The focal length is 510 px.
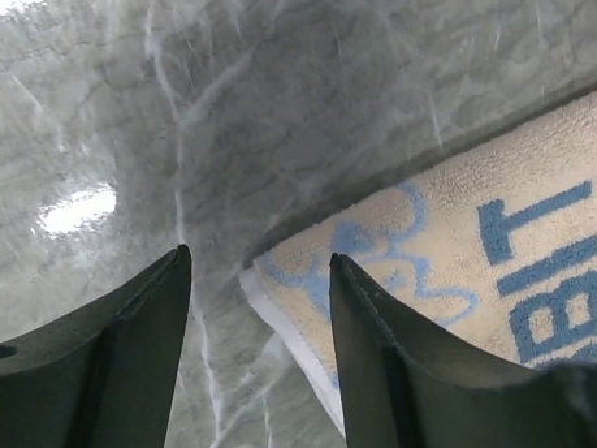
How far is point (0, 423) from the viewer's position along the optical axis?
52mm

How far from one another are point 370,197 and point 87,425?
0.389ft

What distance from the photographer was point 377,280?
18.2 cm

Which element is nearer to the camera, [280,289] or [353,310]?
[353,310]

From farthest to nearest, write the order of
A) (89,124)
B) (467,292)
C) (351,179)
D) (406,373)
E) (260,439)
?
(260,439) > (467,292) > (351,179) > (89,124) > (406,373)

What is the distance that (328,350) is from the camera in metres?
0.19

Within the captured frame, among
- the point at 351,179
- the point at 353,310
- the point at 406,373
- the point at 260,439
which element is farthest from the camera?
the point at 260,439

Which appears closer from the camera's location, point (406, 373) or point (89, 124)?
point (406, 373)

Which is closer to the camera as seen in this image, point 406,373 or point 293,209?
point 406,373

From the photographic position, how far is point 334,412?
0.21 metres

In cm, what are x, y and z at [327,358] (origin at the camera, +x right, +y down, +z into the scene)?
(1.1, 5.1, 19.5)

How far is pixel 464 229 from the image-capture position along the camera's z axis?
0.593 feet

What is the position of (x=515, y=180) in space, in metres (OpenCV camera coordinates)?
(0.074, -0.015, 0.175)

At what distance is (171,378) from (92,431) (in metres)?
0.05

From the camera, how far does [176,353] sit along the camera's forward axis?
0.13 meters

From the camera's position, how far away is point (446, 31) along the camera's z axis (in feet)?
0.49

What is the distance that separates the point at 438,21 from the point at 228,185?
3.15 inches

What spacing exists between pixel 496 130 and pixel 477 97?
0.58 inches

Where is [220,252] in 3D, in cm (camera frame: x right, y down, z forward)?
(-2.6, 0.9, 17.0)

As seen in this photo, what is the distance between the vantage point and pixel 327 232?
0.17 metres

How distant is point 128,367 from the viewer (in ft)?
0.30

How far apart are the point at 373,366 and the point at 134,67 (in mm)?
103

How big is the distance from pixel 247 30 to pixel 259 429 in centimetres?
15.8
